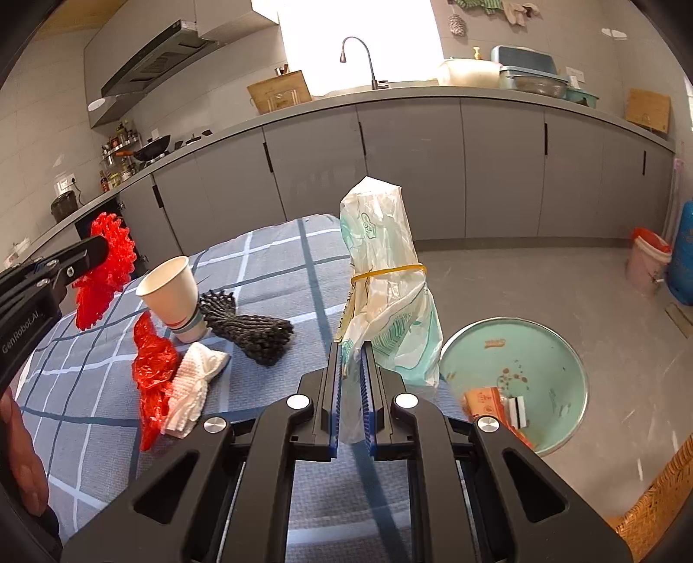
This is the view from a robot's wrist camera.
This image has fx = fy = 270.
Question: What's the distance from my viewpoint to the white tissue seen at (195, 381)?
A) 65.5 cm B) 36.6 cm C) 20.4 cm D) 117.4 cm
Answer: C

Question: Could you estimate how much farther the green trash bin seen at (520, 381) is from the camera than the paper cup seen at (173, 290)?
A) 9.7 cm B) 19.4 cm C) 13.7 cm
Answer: C

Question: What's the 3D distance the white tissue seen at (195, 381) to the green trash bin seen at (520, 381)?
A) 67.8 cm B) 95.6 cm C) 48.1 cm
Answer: C

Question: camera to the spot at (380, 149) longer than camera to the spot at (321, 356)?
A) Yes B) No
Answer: A

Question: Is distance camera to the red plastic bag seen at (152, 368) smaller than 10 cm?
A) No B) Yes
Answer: A

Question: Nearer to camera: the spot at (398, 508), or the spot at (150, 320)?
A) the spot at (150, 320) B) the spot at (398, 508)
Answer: B

